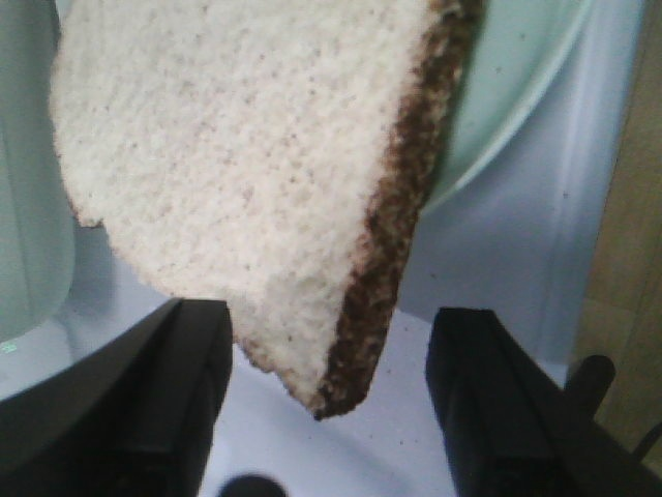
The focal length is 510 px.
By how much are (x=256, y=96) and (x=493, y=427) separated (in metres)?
0.09

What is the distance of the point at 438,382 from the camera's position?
10.7cm

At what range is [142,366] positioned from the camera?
88mm

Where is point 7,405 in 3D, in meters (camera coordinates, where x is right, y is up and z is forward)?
(-0.045, -0.025, 0.071)

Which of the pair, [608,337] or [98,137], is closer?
[98,137]

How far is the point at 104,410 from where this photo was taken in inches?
2.92

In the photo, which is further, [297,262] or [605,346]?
[605,346]

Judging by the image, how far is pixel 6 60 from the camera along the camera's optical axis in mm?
184

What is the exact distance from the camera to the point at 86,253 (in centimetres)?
26.3

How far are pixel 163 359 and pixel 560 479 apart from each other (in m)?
0.07

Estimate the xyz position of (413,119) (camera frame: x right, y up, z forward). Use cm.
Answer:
(1.7, 2.2, 10.4)

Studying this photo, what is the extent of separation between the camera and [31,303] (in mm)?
213

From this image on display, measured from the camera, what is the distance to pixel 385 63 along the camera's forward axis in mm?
106

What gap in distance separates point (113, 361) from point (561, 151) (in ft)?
0.33

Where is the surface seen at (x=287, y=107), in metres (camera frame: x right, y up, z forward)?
(-0.011, 0.029, 0.124)

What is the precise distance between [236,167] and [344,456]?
0.11 metres

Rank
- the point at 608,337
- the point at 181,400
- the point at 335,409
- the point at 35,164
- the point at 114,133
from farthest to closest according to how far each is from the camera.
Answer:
the point at 608,337
the point at 35,164
the point at 114,133
the point at 335,409
the point at 181,400

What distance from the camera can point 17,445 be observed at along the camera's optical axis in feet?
0.20

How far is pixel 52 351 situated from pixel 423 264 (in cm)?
28.0

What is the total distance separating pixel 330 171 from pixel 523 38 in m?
0.05

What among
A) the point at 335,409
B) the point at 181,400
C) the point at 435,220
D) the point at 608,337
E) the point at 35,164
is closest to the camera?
the point at 181,400

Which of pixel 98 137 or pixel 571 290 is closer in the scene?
pixel 571 290

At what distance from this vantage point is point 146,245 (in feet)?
0.52
